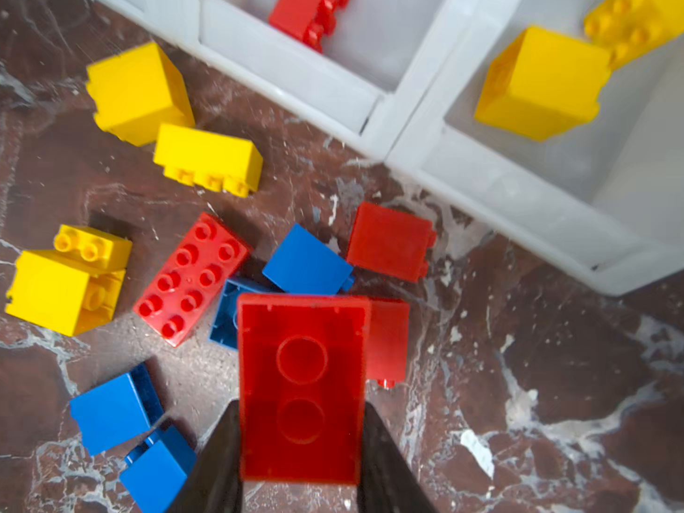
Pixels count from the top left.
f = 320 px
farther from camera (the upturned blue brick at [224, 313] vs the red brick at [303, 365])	The upturned blue brick.
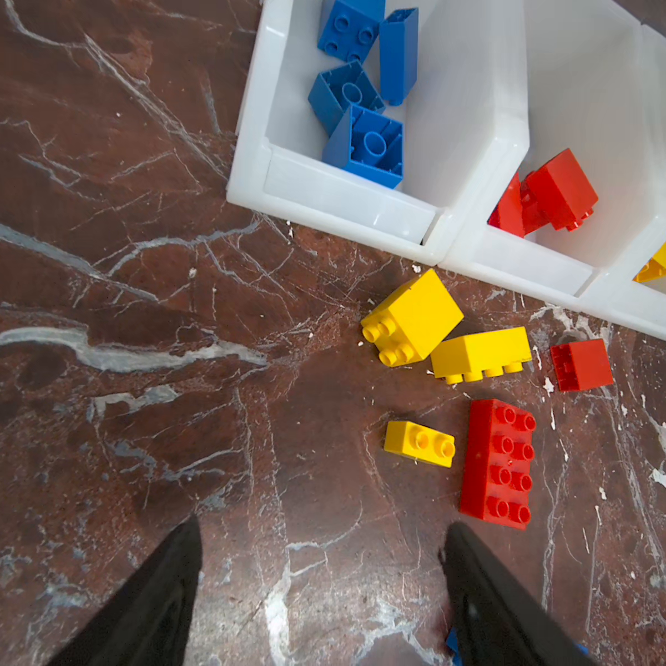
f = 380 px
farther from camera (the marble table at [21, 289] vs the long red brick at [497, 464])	The long red brick.
